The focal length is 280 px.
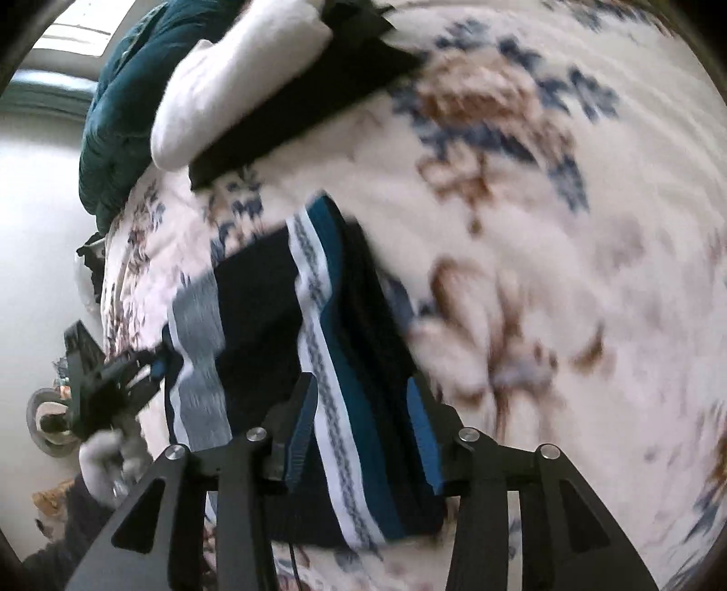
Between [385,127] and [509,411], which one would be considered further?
[385,127]

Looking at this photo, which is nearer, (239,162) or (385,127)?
(385,127)

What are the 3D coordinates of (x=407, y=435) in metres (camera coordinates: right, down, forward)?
(0.027, 0.080, 0.162)

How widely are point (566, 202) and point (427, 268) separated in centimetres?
10.8

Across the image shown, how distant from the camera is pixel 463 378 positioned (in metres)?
0.17

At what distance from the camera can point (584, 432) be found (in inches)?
4.84

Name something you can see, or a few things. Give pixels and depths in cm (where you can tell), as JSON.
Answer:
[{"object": "teal cushion", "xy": [118, 117]}, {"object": "floral fleece blanket", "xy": [567, 273], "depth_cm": 13.7}]

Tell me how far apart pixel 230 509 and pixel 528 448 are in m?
0.17

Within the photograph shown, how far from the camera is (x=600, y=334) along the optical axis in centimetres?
12.4

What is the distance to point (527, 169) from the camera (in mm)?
147

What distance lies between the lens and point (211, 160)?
259 millimetres

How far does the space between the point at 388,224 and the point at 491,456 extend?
0.17 m

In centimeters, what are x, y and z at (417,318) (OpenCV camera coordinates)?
(3.5, 0.7, 18.5)

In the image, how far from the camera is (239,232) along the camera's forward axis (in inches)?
10.85

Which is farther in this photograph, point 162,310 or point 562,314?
point 162,310

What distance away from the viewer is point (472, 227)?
0.551 feet

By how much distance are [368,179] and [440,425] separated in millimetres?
188

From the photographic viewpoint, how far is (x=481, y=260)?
165mm
